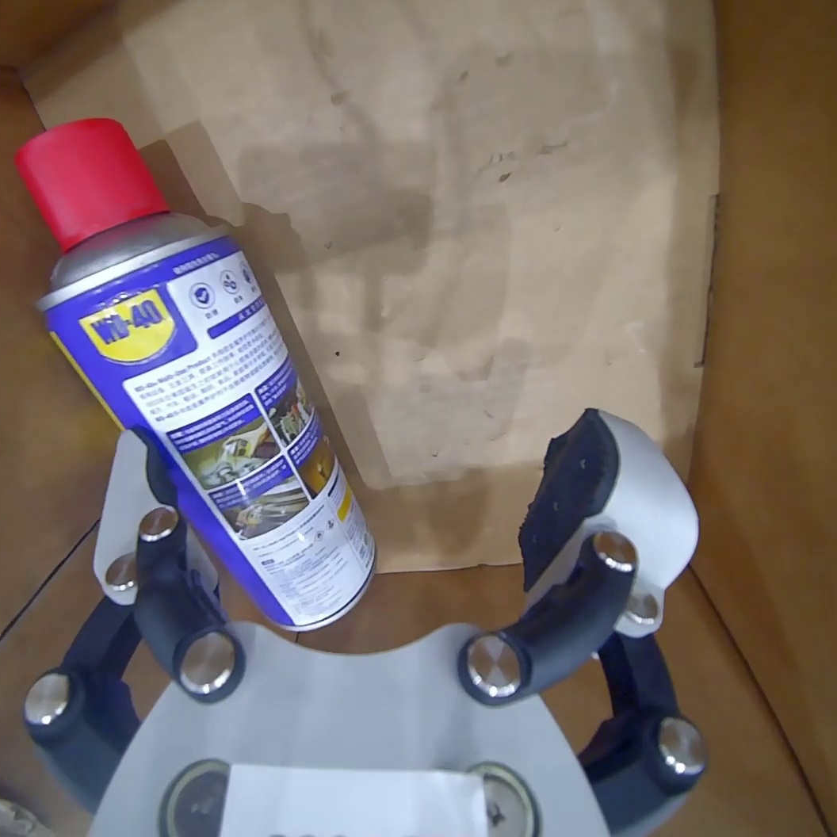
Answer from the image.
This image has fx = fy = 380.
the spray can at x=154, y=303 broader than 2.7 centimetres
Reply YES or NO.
YES
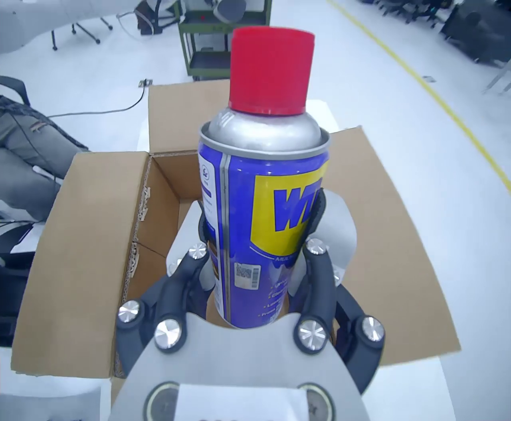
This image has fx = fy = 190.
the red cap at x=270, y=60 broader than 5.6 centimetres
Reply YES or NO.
NO
